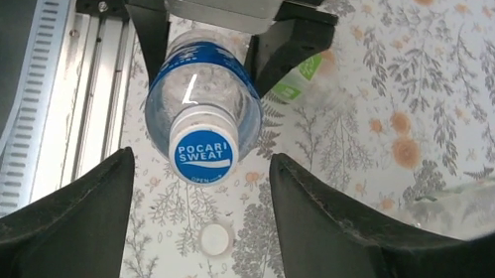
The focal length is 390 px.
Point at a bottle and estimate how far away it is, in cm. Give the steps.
Location: (202, 97)
Edge pixels: (151, 140), (248, 77)
Apparent span = √((248 − 151)² + (140 − 77)²) = 116 px
True span ≈ 6.1 cm
Distance from the camera = focal length × true span / apparent span = 390 × 6.1 / 116 = 20.5 cm
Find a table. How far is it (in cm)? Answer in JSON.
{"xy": [443, 122], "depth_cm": 55.0}
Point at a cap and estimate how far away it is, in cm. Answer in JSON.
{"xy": [204, 152], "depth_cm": 16.0}
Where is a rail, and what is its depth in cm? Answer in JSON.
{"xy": [85, 102], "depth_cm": 47.7}
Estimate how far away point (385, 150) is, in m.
0.524
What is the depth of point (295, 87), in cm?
48.0
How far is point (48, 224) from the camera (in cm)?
7.8
